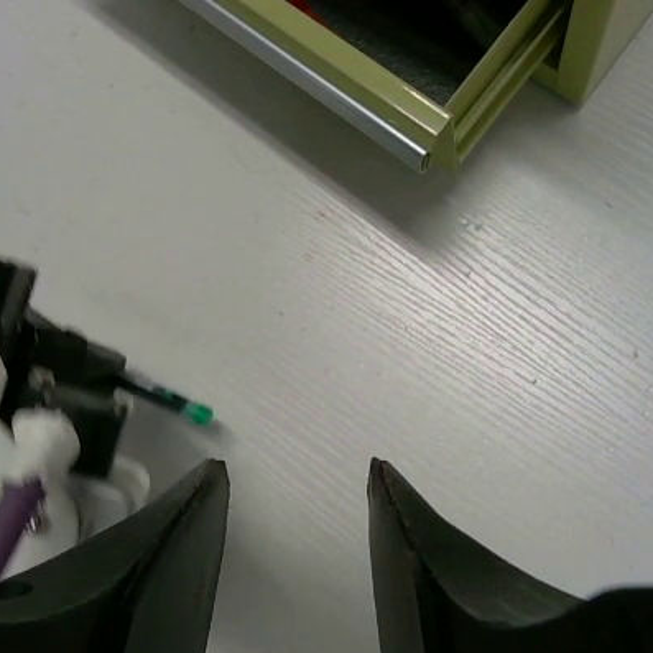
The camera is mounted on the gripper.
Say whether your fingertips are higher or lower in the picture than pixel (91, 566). higher
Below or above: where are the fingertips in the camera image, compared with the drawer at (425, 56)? below
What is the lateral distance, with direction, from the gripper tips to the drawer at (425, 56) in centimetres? right by 5.2
